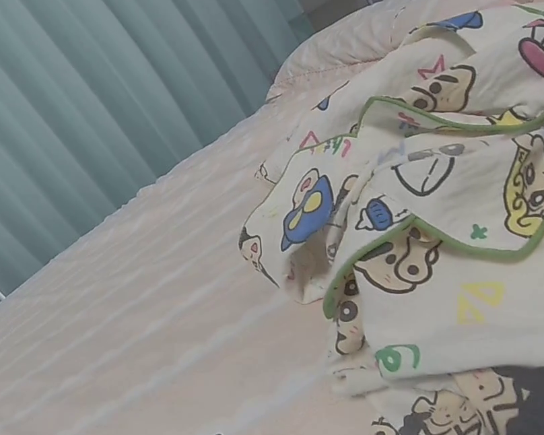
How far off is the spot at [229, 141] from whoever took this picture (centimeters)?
Somewhere near 84.5 centimeters.
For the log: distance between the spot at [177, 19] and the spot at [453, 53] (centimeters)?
Straight line: 127.0 centimeters.
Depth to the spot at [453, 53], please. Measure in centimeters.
17.2 centimeters or so.
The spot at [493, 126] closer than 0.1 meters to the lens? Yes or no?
No.
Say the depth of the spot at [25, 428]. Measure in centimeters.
It's roughly 25.1 centimeters from the lens.
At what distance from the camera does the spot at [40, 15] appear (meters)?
0.987 meters.
